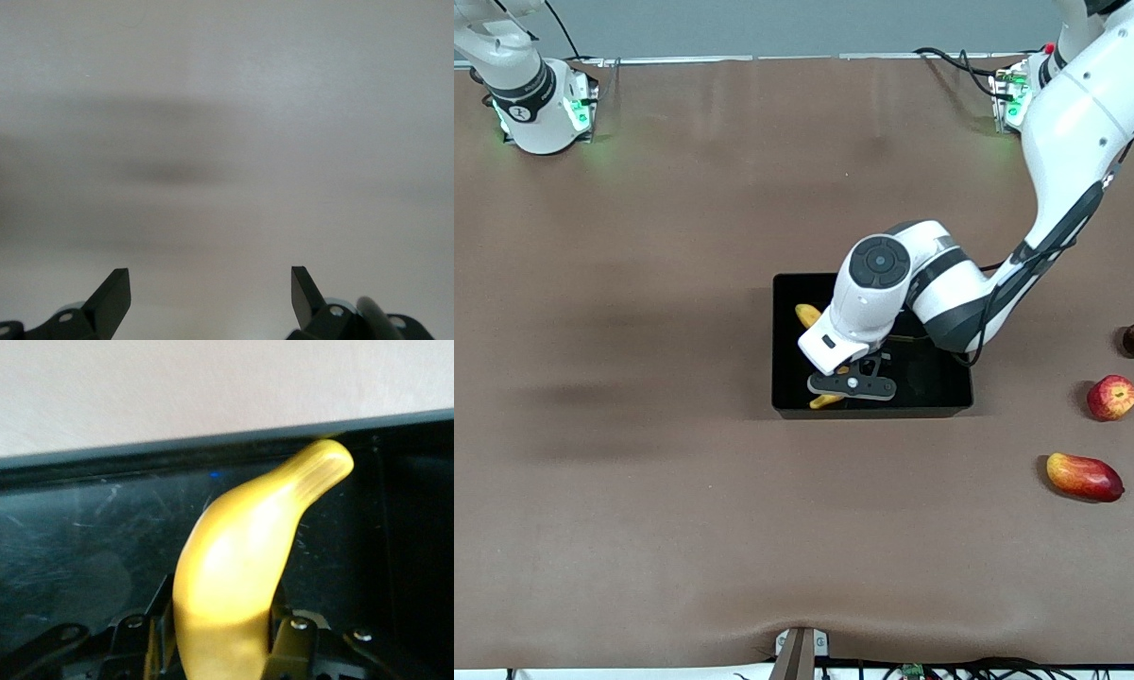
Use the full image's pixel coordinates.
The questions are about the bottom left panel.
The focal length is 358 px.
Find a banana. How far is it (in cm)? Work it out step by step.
Position in the image: (245, 561)
Edges: (191, 534), (282, 573)
Span in the image = √((282 - 191)² + (573 - 534)²) = 99 px
Physical span ≈ 3.6 cm
Depth = focal length × physical span / span in the image = 358 × 3.6 / 99 = 13.0 cm
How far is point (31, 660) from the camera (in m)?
0.097
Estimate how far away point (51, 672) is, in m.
0.096
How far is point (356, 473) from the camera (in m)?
0.219
